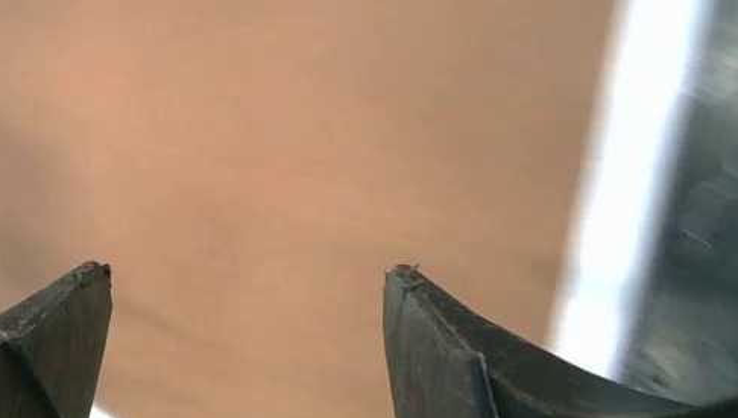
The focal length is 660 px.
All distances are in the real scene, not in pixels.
The direct distance between pixel (x=281, y=236) and pixel (x=164, y=29) works out to 4.7 inches.
Of pixel (x=69, y=55) and pixel (x=274, y=380), the lower depth value goes to pixel (x=274, y=380).
The image puts pixel (x=202, y=154) at a depth of 12.0 inches.
Pixel (x=340, y=250) lies at roughly 10.6 inches from the camera.
The z-distance from the camera to pixel (x=164, y=29) is 12.2 inches.
Depth-wise, of pixel (x=459, y=105) and pixel (x=281, y=236), the nearer is pixel (x=459, y=105).
